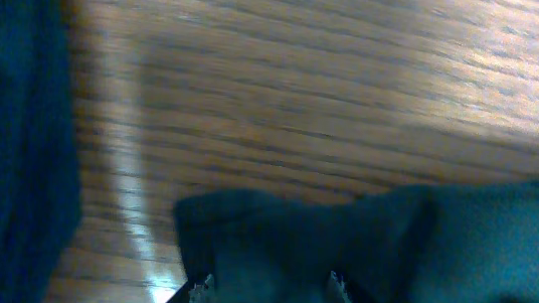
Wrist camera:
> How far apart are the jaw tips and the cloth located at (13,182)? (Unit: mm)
Straight-line range from the fingertips to the cloth located at (13,182): 70 mm.
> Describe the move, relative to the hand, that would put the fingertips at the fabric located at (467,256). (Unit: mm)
Relative to the jaws and in their own frame, the fabric located at (467,256) is 62 mm to the right, 3 mm up and 10 mm forward.
